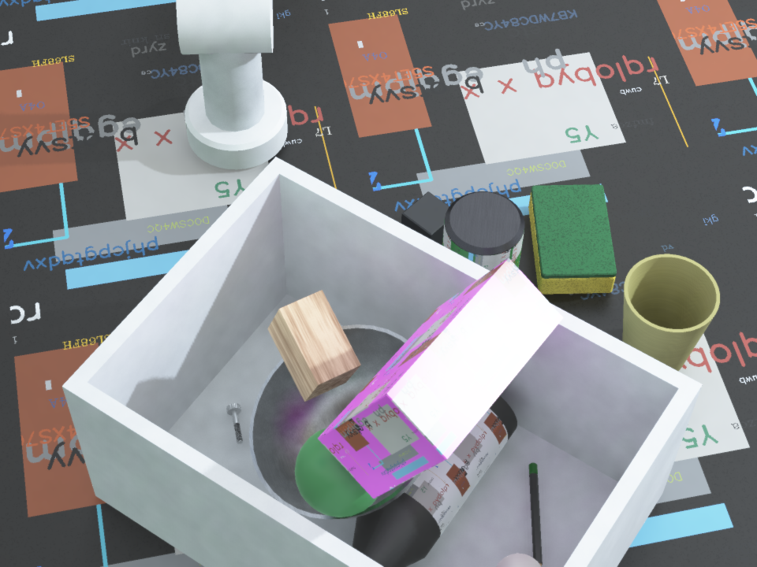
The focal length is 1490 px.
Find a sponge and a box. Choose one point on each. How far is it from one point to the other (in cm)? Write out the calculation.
Sponge: pixel (572, 239), depth ≈ 132.4 cm
Box: pixel (441, 380), depth ≈ 99.1 cm
Offset across the image ≈ 16.7 cm
Depth offset = 132.4 - 99.1 = 33.3 cm
Straight-line distance = sqrt(offset across the image^2 + depth offset^2) = sqrt(16.7^2 + 33.3^2) = 37.3 cm
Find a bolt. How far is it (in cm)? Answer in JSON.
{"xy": [234, 413], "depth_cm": 123.8}
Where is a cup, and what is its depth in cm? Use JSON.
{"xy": [668, 305], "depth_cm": 128.2}
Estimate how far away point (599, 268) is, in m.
1.305
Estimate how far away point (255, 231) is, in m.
1.198
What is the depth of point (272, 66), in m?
1.482
